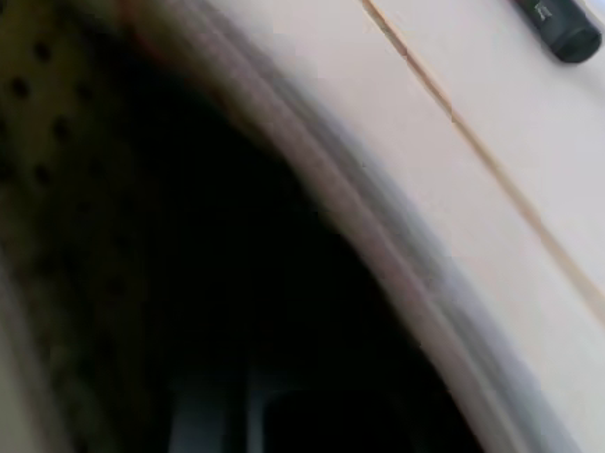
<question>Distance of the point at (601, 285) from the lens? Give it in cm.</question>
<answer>Close to 24 cm.</answer>
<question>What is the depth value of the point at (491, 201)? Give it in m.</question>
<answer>Depth: 0.24 m.</answer>
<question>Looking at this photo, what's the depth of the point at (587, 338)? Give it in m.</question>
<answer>I'd say 0.22 m.</answer>
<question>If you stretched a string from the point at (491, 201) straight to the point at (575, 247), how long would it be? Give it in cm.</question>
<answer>Close to 4 cm.</answer>
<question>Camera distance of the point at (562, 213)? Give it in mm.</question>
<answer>Somewhere near 264 mm.</answer>
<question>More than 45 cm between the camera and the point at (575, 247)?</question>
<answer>no</answer>
